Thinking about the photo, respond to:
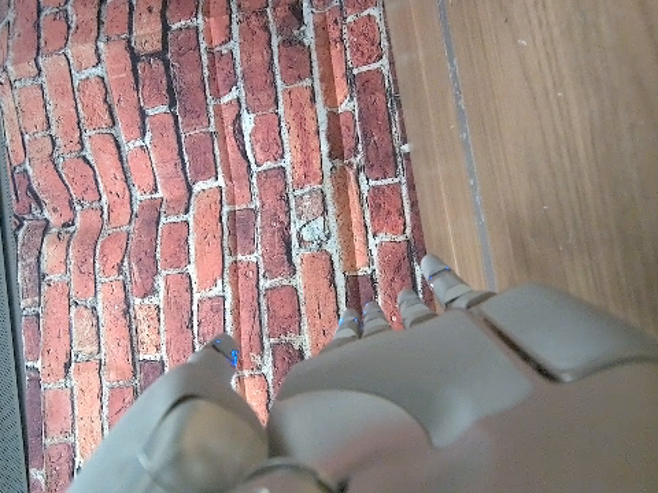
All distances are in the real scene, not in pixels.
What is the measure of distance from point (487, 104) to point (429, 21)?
15.4 cm

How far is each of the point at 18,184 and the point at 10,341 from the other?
0.890 metres

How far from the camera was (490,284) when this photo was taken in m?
0.263

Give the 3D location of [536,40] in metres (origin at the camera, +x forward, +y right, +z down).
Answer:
(0.154, 0.104, -0.095)

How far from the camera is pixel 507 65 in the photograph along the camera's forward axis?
0.183 m

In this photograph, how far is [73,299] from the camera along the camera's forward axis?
61.6 centimetres

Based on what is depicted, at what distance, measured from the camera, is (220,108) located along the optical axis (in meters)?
0.593

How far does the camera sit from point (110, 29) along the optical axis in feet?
2.029

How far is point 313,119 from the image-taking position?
0.564 m

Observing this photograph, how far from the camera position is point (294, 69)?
0.578 meters

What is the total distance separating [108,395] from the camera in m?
0.581

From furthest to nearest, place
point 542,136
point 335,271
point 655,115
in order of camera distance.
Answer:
point 335,271 → point 542,136 → point 655,115

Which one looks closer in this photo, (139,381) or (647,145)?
(647,145)

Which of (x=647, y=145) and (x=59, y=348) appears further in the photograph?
(x=59, y=348)

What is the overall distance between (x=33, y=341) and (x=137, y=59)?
56.1cm

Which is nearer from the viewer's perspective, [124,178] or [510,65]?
[510,65]

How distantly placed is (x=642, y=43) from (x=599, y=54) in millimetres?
18

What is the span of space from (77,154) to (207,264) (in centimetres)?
35.4

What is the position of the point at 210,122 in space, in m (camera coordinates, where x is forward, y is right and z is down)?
(0.595, -0.227, -0.219)

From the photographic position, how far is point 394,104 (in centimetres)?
54.9

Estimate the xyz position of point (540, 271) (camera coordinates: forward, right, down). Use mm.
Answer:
(181, 127, 14)

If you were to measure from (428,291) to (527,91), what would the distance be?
0.383 meters

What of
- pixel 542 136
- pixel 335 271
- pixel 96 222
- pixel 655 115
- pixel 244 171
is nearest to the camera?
pixel 655 115
